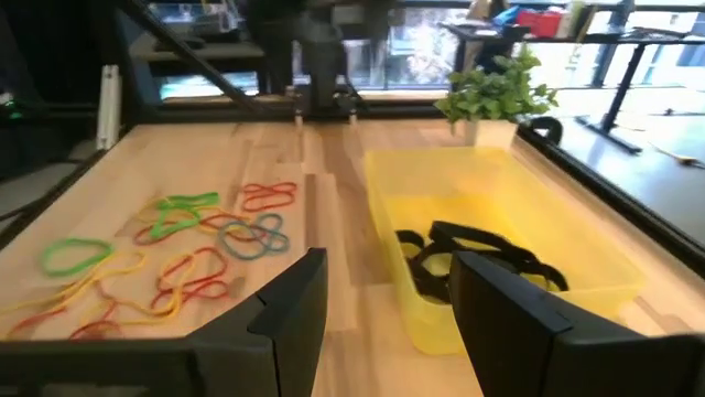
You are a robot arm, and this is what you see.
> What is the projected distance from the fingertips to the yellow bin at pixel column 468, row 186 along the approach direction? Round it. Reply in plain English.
Measured along the approach axis, the fingertips are short of the yellow bin at pixel column 468, row 186 by 37 centimeters.
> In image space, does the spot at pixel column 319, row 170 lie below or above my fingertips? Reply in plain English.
The spot at pixel column 319, row 170 appears above the fingertips in the 2D image.
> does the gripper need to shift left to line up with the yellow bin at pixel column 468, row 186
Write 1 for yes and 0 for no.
0
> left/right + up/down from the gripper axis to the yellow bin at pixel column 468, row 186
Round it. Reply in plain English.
The in-plane displacement from the gripper axis to the yellow bin at pixel column 468, row 186 amounts to 14 centimeters to the right and 10 centimeters down.
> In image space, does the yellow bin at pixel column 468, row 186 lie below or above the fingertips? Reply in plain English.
The yellow bin at pixel column 468, row 186 appears above the fingertips in the photo.
